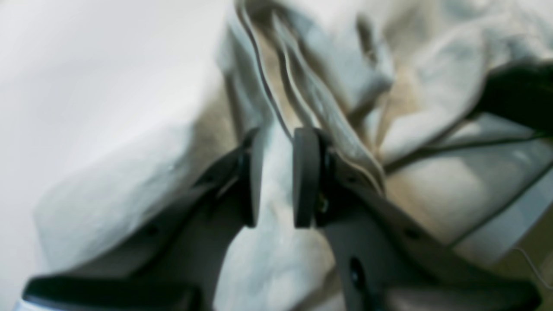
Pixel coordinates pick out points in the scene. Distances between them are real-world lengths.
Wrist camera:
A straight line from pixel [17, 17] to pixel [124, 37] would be 19.4 cm long.
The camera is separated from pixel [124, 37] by 25.0 cm.
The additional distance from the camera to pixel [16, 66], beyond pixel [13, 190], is 5.7 cm.
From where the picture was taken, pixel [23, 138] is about 22.8 cm away.
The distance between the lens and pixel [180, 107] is 20.6 cm.
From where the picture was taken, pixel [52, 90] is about 24.2 cm away.
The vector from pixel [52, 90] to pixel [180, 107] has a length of 15.8 cm.
